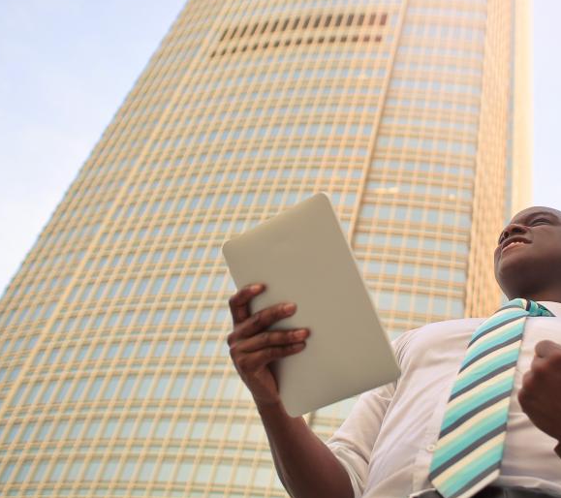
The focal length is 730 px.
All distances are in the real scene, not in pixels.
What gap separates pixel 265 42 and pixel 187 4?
13880 mm

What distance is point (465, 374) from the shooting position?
213cm

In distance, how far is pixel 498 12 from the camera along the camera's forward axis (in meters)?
61.5

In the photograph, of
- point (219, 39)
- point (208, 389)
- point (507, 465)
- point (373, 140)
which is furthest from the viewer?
point (219, 39)

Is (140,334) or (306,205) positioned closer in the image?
(306,205)

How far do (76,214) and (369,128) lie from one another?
22.8m

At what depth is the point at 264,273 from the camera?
6.85 feet

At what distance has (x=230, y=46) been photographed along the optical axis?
60719 millimetres

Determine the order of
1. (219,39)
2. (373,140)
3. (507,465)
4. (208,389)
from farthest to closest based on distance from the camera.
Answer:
1. (219,39)
2. (373,140)
3. (208,389)
4. (507,465)

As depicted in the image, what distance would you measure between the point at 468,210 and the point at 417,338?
46.2 meters

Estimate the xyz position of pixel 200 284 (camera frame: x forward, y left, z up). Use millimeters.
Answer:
(46910, 4993, -2199)

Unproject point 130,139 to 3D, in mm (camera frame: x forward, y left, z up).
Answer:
(58250, 11614, 8598)

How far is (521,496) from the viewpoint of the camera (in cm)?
172

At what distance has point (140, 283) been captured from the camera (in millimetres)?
48713

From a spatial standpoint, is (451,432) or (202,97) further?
(202,97)

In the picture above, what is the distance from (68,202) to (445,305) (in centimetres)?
3097

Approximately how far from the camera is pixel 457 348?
2.51 m

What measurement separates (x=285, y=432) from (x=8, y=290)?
57.2 metres

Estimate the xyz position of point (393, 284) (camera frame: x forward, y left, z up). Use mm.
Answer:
(44017, -6869, -2146)

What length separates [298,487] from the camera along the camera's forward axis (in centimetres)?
221

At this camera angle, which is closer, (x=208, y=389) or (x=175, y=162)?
(x=208, y=389)

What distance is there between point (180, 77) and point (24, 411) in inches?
1122

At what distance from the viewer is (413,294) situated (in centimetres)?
4351
